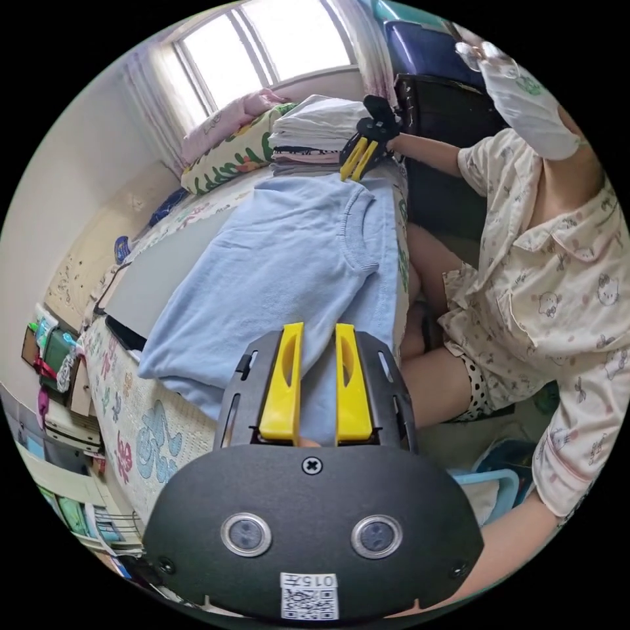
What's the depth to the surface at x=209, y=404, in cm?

Maybe 19 centimetres.

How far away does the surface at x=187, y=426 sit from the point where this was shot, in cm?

20 centimetres.

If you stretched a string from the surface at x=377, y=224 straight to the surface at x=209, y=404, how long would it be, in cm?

approx 35 centimetres

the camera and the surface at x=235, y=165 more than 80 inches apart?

Nope.

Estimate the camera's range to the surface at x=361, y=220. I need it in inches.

Maybe 11 inches.

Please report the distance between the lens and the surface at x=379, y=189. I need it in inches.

Close to 13 inches.

